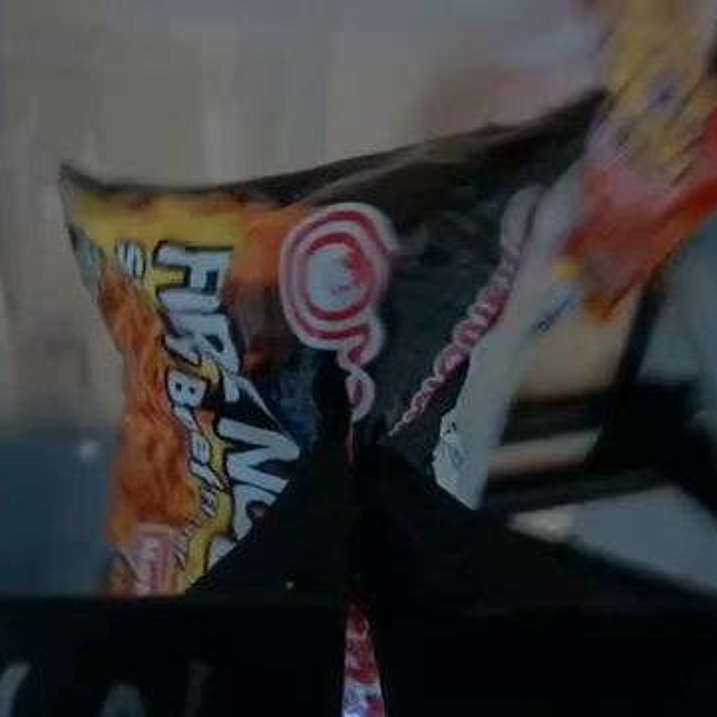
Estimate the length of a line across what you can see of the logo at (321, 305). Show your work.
True size ≈ 1.5 cm
Opposite edges: (281, 299), (376, 314)
Size in pixels = √((376 - 281)² + (314 - 299)²) = 96 px
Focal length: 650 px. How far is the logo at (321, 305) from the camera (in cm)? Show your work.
Distance = focal length × true size / size in pixels = 650 × 1.5 / 96 = 10.2 cm
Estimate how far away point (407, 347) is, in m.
0.107
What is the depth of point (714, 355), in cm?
33.8
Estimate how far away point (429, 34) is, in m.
0.273
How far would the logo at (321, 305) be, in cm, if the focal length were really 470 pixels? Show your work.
Distance = focal length × true size / size in pixels = 470 × 1.5 / 96 = 7.3 cm
